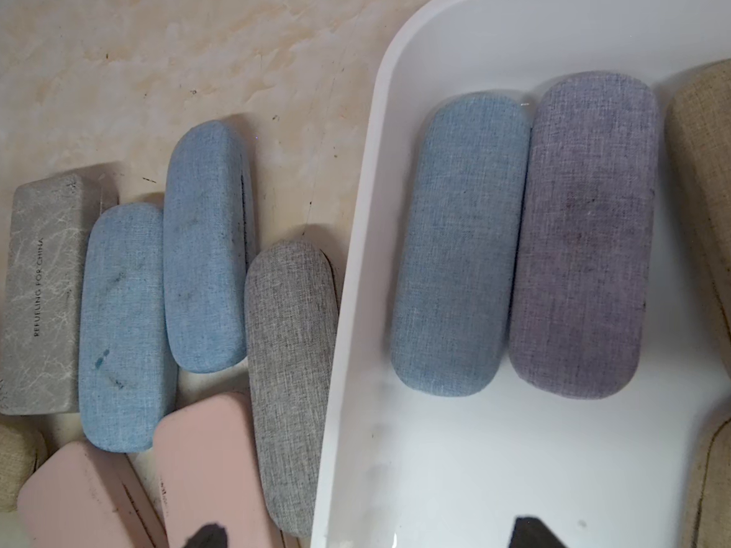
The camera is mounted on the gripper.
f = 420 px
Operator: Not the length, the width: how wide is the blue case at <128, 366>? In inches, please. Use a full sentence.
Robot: A grasp on the blue case at <128, 366> requires a jaw opening of about 2.3 inches.
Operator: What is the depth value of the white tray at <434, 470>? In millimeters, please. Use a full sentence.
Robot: Along the camera's viewing axis, the white tray at <434, 470> is 246 millimeters out.
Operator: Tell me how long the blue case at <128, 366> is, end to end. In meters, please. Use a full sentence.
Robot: The estimate for the length of the blue case at <128, 366> is 0.162 meters.
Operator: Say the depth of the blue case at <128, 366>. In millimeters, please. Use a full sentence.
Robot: Measured from the camera, the blue case at <128, 366> is 277 millimeters away.
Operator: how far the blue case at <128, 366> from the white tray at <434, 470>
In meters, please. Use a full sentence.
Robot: A string stretched from the blue case at <128, 366> to the white tray at <434, 470> would measure 0.208 meters.
